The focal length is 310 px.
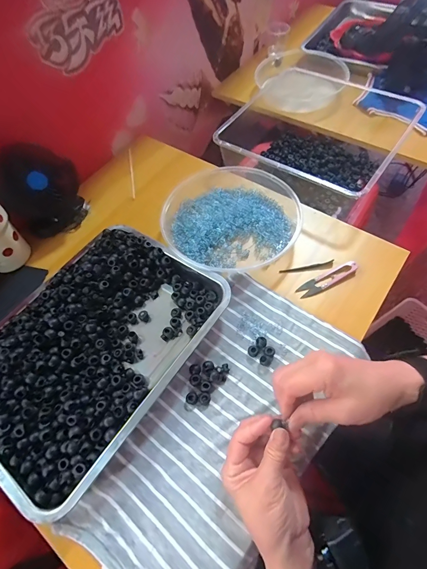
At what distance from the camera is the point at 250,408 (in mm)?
391

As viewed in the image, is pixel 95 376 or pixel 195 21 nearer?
pixel 95 376

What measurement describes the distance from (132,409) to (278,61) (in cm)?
96.4

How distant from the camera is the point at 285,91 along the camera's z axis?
76.3 centimetres

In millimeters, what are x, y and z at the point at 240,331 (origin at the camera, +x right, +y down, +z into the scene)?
(38, 68, 444)

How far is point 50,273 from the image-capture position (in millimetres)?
521

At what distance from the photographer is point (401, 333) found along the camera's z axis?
3.103 feet

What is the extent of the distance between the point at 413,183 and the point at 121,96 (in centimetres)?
113.4

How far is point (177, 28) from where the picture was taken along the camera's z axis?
649 millimetres

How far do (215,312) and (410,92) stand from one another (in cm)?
77.3

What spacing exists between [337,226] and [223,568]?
490mm

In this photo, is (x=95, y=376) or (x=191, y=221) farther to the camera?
(x=191, y=221)

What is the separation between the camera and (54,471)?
34.6cm

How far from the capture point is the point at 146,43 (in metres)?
0.605

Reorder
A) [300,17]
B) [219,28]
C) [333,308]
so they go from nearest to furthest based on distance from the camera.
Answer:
[333,308] → [219,28] → [300,17]

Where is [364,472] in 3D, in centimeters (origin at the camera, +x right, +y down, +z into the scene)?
(18.9, 23.6, 38.8)

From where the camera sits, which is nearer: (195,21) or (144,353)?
(144,353)

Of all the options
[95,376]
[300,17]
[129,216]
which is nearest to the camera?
[95,376]

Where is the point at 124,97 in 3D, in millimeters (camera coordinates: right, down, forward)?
(-183, -387, 638)

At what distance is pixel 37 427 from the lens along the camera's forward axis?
0.376 meters

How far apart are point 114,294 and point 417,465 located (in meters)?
0.453

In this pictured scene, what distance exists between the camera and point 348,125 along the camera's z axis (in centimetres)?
74.0

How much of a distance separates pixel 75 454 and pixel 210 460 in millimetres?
156
